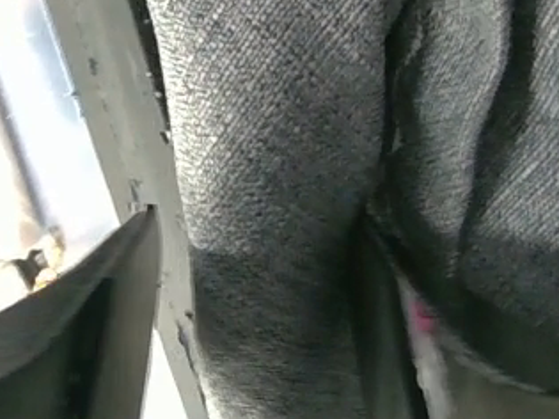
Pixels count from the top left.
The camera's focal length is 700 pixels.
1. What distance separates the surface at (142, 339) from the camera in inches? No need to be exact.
about 5 inches
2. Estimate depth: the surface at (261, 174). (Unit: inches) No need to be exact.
about 5 inches
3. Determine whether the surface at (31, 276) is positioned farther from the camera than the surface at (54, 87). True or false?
true
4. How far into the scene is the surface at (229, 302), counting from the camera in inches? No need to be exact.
about 5 inches
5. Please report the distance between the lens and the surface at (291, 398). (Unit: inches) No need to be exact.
about 5 inches
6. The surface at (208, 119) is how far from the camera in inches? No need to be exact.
about 4 inches
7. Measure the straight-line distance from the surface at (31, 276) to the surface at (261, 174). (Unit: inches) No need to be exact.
about 29 inches
